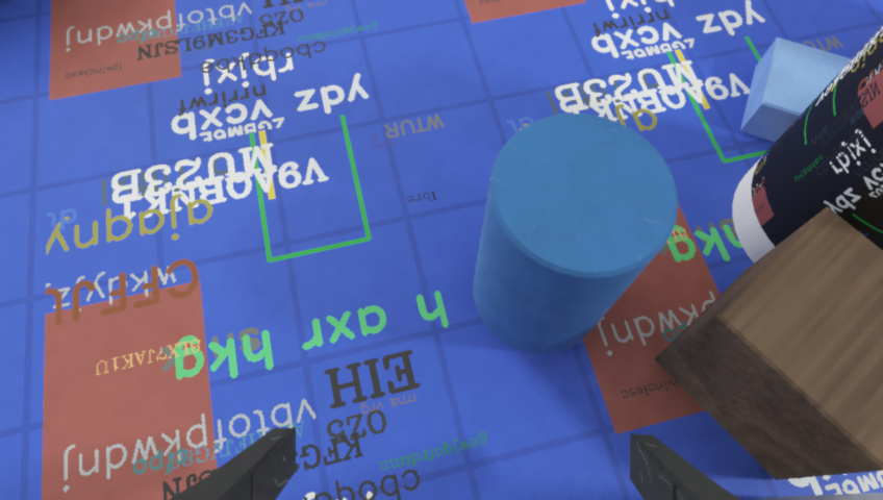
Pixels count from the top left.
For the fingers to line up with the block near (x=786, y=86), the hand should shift 12.5 cm to the right.
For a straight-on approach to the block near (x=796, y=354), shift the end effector 8.7 cm to the right and 2.7 cm up.
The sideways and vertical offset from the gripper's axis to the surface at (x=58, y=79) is 16.9 cm to the left and 12.3 cm up.
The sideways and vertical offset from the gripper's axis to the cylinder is 2.6 cm to the right and 5.9 cm up.
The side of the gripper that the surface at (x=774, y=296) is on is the right.
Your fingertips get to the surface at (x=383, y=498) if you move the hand 2.4 cm to the left, 2.5 cm down and 2.7 cm forward.
